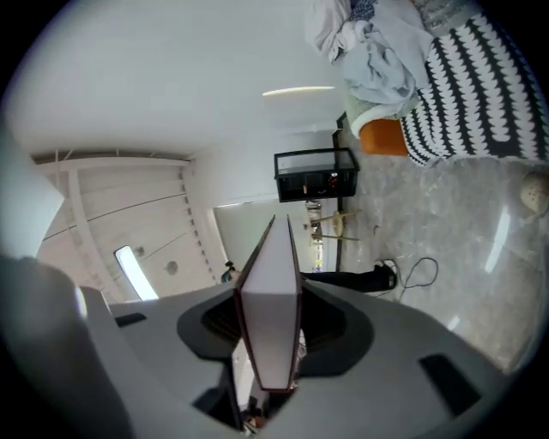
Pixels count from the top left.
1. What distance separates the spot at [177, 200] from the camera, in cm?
Maybe 202.1 centimetres.
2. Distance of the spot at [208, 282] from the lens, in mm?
About 2537 millimetres.
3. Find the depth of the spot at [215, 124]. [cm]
About 124.0 centimetres.
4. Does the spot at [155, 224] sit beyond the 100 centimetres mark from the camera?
yes
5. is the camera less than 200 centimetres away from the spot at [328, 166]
yes
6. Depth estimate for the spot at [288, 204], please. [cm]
Maybe 231.5 centimetres.
